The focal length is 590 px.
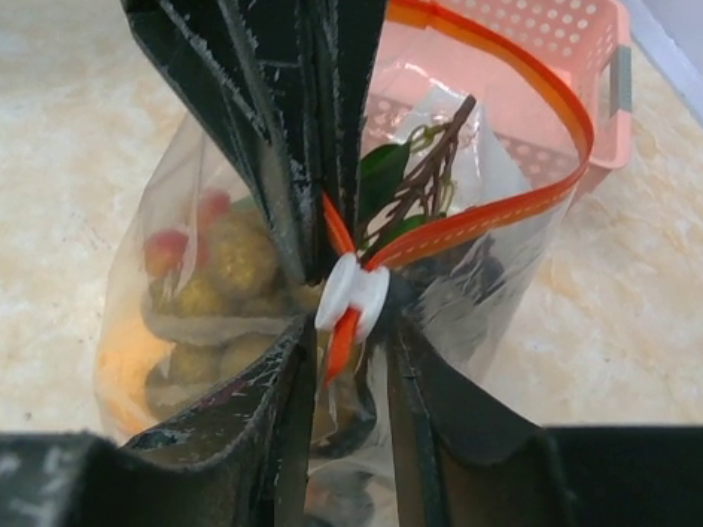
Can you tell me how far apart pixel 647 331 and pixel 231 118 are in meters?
0.40

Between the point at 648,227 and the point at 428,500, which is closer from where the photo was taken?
the point at 428,500

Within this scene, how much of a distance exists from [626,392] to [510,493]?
0.41 meters

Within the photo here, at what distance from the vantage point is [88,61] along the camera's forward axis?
47.8 centimetres

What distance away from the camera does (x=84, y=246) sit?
397 mm

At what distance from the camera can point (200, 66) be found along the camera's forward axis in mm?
144

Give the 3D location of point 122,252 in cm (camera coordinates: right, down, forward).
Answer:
(-14.5, -0.7, 37.4)

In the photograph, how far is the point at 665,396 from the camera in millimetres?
410

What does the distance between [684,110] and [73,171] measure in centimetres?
56.7

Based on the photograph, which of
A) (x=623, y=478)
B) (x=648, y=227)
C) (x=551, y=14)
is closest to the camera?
(x=623, y=478)

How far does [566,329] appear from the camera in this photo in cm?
42.5

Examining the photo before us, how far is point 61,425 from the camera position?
1.113 ft

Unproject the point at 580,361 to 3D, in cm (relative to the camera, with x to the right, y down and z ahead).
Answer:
(16.3, 7.0, 41.3)

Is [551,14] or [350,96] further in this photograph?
[551,14]

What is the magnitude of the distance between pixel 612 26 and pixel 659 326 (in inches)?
10.32

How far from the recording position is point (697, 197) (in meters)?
0.52

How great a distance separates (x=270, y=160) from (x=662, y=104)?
22.63 inches

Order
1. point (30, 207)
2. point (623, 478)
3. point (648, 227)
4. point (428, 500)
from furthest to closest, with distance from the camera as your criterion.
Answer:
point (648, 227)
point (30, 207)
point (428, 500)
point (623, 478)

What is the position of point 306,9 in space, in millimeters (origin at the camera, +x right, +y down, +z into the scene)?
(-8, -46, 105)

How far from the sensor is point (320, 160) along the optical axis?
124 millimetres

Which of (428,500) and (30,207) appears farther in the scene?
(30,207)

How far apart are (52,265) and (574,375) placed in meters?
0.36

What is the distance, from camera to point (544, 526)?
39 millimetres
